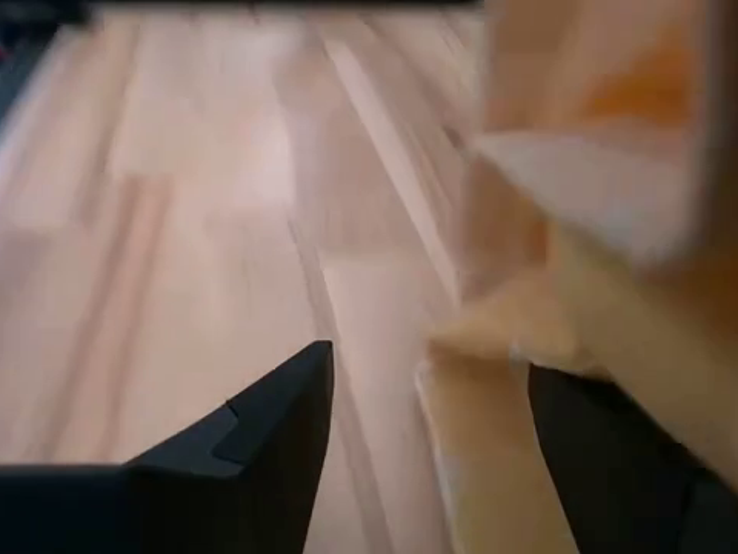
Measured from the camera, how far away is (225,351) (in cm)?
16.1

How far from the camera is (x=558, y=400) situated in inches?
3.49

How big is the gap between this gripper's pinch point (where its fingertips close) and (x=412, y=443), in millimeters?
42

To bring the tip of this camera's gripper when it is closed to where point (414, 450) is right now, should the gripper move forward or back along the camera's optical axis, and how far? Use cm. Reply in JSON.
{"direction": "forward", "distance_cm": 3.0}

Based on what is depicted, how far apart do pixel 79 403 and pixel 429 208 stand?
0.15 metres

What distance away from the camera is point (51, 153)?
0.797 feet

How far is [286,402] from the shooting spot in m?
0.07

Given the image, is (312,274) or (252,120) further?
(252,120)

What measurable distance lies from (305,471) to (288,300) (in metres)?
0.10

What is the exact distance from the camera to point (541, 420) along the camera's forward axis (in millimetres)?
96

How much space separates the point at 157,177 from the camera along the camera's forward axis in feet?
0.76

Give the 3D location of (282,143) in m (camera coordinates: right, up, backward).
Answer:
(-0.045, 0.069, -0.259)

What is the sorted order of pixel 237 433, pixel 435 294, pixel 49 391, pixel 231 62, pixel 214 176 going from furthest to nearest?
1. pixel 231 62
2. pixel 214 176
3. pixel 435 294
4. pixel 49 391
5. pixel 237 433

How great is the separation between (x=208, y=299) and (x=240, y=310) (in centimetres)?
1.3

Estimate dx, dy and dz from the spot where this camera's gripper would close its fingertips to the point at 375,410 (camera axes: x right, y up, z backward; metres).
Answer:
(-0.012, -0.021, -0.038)

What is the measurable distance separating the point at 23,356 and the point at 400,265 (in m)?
0.13

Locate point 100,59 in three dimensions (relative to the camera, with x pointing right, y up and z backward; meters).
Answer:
(-0.177, 0.143, -0.331)

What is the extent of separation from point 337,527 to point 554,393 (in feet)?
0.22

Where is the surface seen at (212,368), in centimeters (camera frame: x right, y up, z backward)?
(-4.8, -2.9, -15.6)

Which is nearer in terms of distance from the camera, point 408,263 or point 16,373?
point 16,373

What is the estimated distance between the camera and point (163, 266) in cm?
18.8

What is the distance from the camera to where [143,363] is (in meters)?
0.16

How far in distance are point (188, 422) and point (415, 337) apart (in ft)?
0.25

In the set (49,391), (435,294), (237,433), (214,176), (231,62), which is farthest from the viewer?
(231,62)

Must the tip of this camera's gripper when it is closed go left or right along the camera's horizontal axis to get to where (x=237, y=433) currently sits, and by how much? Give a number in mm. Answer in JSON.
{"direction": "left", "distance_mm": 31}

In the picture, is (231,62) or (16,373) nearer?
(16,373)

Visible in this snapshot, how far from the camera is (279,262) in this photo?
0.633 ft
